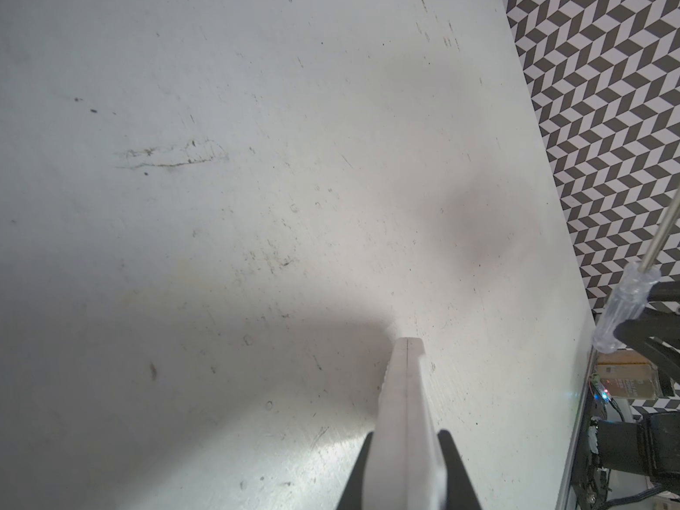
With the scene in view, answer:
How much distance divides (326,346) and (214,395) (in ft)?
0.183

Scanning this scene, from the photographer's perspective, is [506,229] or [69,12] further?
[506,229]

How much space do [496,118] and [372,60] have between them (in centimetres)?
23.6

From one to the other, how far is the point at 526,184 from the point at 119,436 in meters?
0.492

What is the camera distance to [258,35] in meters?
0.187

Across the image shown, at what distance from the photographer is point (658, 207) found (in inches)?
17.73

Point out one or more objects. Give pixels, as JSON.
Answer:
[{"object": "remote", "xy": [407, 403]}]

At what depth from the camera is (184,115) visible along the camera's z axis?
0.153 meters

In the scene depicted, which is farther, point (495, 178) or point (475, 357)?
point (495, 178)

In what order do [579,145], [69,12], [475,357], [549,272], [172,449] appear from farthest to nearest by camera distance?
[579,145], [549,272], [475,357], [69,12], [172,449]

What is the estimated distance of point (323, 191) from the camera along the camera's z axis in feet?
0.613

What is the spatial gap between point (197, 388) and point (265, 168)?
10.3 cm

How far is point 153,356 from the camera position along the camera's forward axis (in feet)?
0.409

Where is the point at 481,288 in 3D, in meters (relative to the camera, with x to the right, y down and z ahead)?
(0.142, 0.031, 0.270)

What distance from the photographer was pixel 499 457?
231 millimetres

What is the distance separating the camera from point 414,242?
225mm

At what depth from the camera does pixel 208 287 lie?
0.140m

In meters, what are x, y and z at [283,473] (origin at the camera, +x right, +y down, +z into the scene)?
(-0.025, 0.096, 0.137)
